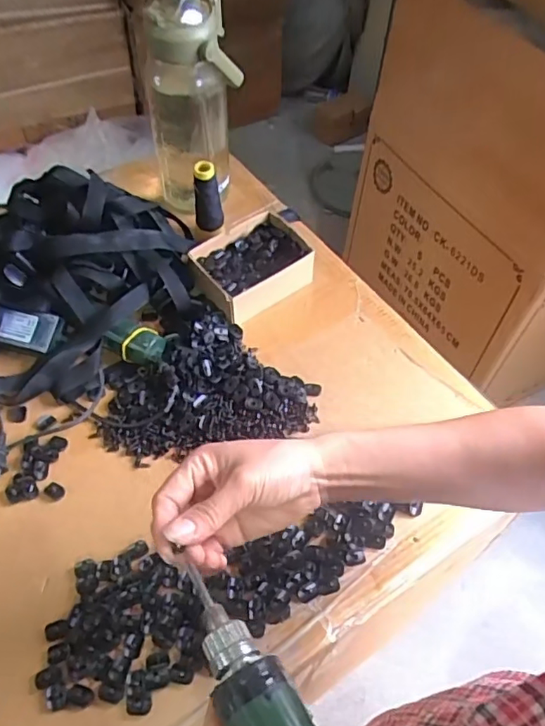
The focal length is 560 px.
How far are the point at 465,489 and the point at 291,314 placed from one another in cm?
34.9

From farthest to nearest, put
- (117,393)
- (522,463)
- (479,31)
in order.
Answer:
(479,31) > (117,393) > (522,463)

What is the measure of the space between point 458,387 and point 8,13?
5.407 ft

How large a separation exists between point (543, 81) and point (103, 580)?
0.985 metres

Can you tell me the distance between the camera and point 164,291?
661 mm

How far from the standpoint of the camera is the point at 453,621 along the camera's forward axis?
1.288 metres

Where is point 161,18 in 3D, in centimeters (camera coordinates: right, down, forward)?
(-11.2, -34.5, 57.9)

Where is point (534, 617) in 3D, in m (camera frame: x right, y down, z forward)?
(0.626, 0.608, 1.306)

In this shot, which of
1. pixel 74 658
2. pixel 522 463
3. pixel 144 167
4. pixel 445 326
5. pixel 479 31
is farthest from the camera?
pixel 445 326

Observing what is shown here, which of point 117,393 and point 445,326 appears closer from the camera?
point 117,393

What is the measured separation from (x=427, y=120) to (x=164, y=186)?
72.6cm

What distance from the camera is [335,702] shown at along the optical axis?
1.147m

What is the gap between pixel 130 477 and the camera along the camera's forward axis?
0.562 meters

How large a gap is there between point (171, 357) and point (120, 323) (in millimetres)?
67

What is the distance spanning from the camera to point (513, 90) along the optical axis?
97.1 centimetres

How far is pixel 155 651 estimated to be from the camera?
447 millimetres

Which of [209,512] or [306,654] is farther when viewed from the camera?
[306,654]

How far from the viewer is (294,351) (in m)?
0.654

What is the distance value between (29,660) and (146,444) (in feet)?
0.715

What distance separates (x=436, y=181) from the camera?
4.180 ft

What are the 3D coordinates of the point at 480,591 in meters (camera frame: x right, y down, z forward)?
(0.498, 0.548, 1.309)

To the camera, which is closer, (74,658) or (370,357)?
(74,658)

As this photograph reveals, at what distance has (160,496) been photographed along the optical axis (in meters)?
0.354
